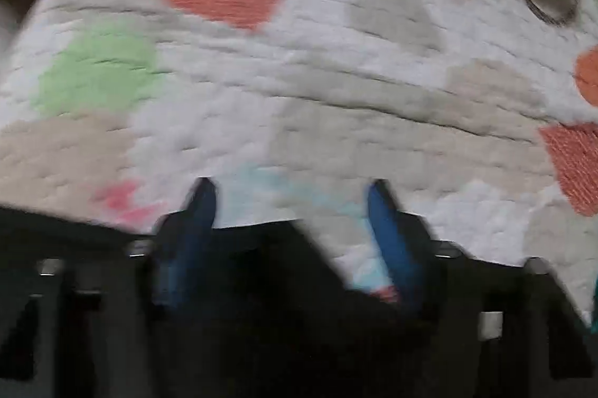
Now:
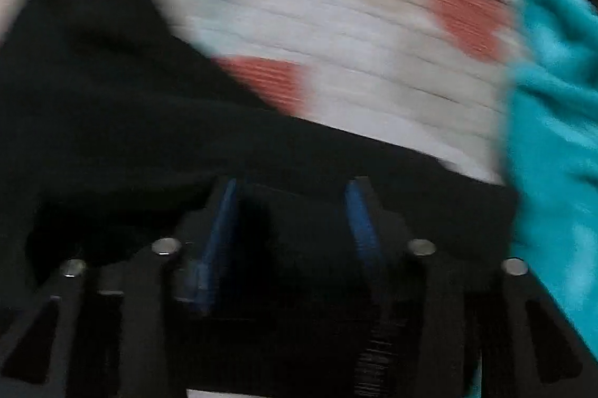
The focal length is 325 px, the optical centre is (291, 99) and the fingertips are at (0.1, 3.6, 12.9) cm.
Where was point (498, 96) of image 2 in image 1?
out of view
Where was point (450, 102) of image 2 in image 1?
[565, 266]
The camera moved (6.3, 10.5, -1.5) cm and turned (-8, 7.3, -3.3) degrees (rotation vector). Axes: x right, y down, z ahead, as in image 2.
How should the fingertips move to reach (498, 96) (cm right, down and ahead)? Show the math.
Same point in image 1: out of view, so can't triangulate
Estimated depth ≈ 20.5 cm
Right of the camera ≈ 15.4 cm
Down from the camera ≈ -0.2 cm
Offset = (right, down, depth) - fingertips = (15.4, -0.2, 20.5) - (0.1, 3.6, 12.9) = (15.3, -3.8, 7.6) cm
Between the fingers? no
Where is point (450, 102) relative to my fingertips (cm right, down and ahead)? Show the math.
Same point in image 1: (565, 266)
Lens distortion: too large to triangulate
Estimated depth ≈ 19.8 cm
Right of the camera ≈ 10.6 cm
Down from the camera ≈ 0.2 cm
Offset = (right, down, depth) - fingertips = (10.6, 0.2, 19.8) - (0.1, 3.6, 12.9) = (10.5, -3.4, 6.9) cm
Between the fingers? no
